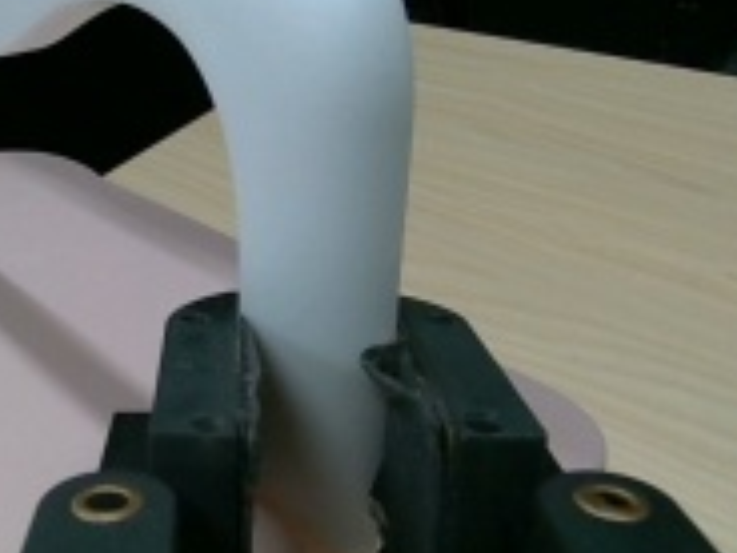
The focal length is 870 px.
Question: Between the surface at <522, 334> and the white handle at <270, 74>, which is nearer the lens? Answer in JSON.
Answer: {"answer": "white handle at <270, 74>"}

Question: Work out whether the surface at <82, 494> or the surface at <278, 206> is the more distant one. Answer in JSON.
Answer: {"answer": "surface at <278, 206>"}

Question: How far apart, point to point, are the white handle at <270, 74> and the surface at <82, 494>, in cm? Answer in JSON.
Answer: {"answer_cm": 4.3}

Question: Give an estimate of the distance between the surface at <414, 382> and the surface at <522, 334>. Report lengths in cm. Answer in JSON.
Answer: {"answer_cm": 32.4}

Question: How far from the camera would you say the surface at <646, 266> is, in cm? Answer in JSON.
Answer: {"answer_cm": 42.7}

